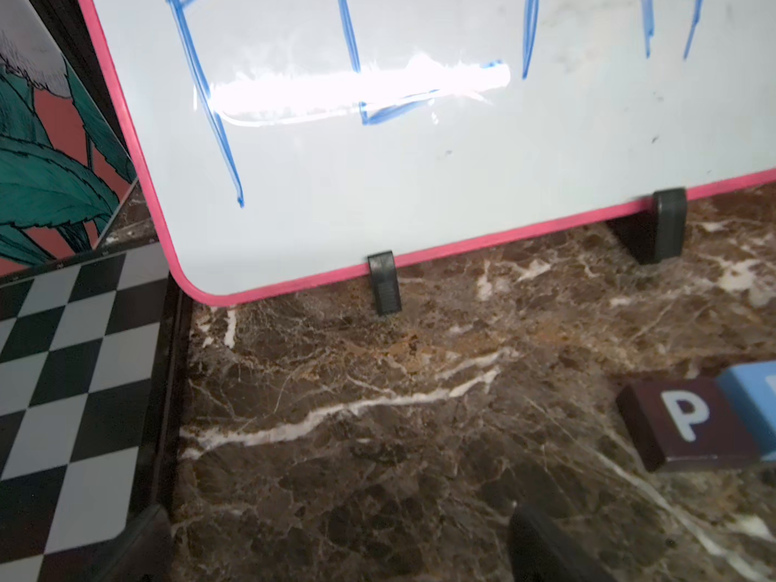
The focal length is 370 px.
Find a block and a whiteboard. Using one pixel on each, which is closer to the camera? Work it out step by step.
Block: at (686, 427), depth ≈ 13.5 cm
Whiteboard: at (341, 126), depth ≈ 17.8 cm
Comparison: 13.5 < 17.8
Answer: block
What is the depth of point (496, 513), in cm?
14.3
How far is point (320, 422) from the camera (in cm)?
17.8
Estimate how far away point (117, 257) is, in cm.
23.6
